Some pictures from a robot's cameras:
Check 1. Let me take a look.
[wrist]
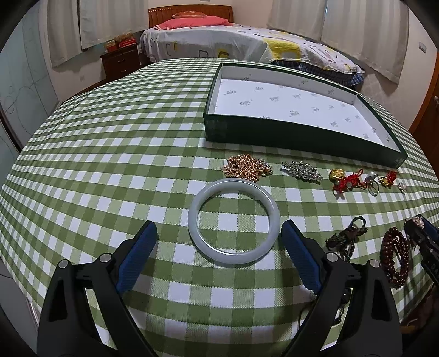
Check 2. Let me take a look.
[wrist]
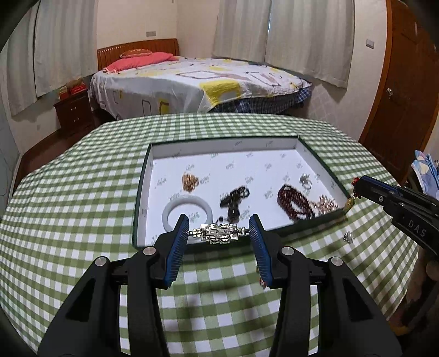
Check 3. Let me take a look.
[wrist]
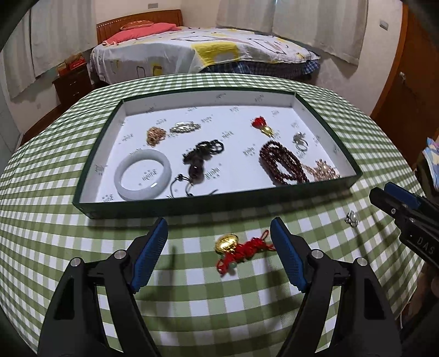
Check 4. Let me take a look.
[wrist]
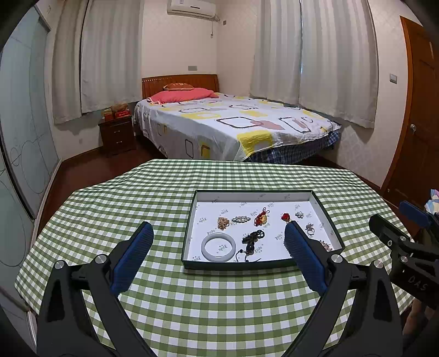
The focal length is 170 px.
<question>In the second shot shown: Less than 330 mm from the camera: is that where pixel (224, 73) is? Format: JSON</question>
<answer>{"estimate": false}</answer>
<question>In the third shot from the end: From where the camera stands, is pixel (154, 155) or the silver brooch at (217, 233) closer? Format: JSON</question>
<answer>{"estimate": "silver brooch at (217, 233)"}</answer>
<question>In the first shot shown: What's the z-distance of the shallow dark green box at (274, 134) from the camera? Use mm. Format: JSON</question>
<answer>{"estimate_mm": 161}</answer>
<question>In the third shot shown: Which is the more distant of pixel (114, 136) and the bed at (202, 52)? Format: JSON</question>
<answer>{"estimate": "bed at (202, 52)"}</answer>
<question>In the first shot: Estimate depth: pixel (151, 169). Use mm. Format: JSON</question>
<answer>{"estimate_mm": 155}</answer>
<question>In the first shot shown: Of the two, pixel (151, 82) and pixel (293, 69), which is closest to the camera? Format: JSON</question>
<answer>{"estimate": "pixel (151, 82)"}</answer>
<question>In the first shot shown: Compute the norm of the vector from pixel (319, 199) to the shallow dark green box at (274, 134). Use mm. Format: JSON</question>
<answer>{"estimate_mm": 77}</answer>
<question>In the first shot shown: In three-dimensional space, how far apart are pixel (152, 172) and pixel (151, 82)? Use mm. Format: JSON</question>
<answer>{"estimate_mm": 260}</answer>
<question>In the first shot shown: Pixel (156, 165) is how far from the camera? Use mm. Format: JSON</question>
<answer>{"estimate_mm": 157}</answer>
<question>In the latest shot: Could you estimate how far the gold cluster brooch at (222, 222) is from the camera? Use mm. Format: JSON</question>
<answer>{"estimate_mm": 378}</answer>
